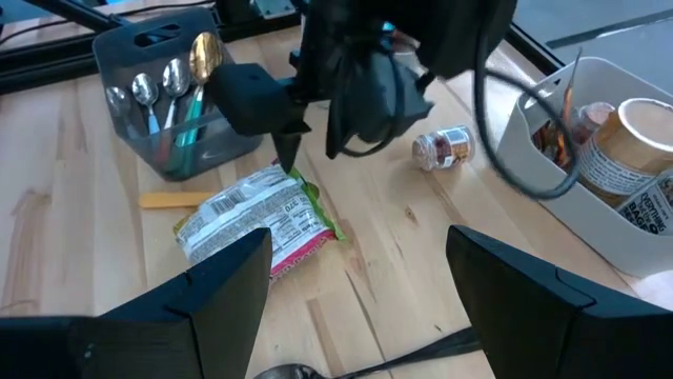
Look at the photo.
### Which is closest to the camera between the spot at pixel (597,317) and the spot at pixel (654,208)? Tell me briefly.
The nearer one is the spot at pixel (597,317).

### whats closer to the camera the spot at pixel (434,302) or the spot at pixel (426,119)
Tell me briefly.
The spot at pixel (434,302).

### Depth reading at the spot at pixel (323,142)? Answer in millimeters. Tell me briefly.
That's 405 mm.

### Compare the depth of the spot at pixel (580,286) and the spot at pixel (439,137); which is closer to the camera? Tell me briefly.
I'd say the spot at pixel (580,286).

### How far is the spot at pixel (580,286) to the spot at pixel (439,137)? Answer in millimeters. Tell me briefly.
About 301 mm apart.

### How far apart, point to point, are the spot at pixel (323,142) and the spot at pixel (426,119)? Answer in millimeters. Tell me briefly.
Straight line: 131 mm.

